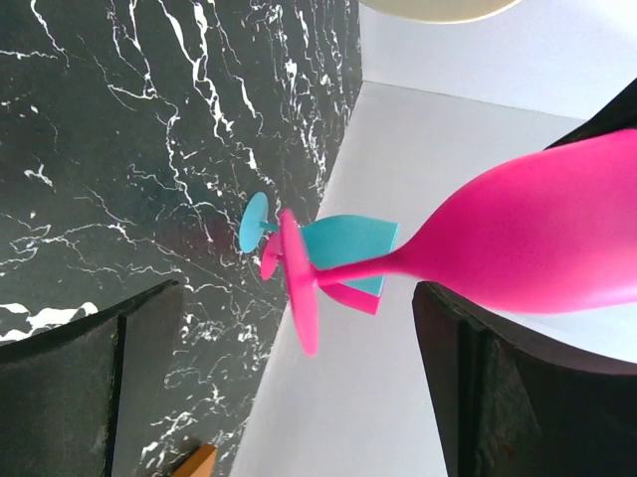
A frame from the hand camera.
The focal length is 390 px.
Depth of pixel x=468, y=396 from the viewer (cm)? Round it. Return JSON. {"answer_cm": 10}
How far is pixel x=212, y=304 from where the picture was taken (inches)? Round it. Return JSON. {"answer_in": 17}
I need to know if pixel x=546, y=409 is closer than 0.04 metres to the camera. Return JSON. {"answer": false}
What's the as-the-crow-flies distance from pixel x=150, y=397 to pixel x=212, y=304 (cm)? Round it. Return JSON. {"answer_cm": 31}
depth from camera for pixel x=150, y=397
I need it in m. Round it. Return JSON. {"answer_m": 0.12}
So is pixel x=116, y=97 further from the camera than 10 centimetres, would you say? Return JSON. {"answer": true}
